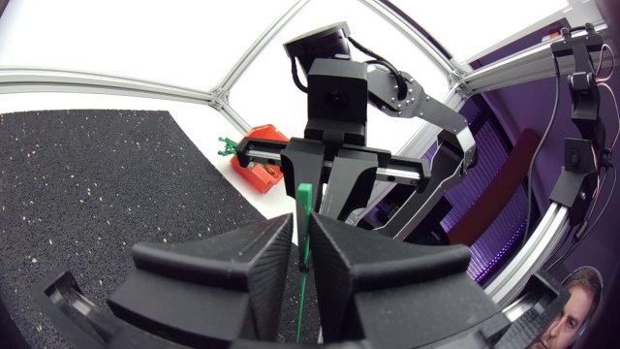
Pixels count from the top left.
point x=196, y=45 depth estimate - 57 cm.
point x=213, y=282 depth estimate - 4 cm.
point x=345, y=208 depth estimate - 16 cm.
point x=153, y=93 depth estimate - 52 cm.
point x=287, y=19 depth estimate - 77 cm.
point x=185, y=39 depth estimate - 52 cm.
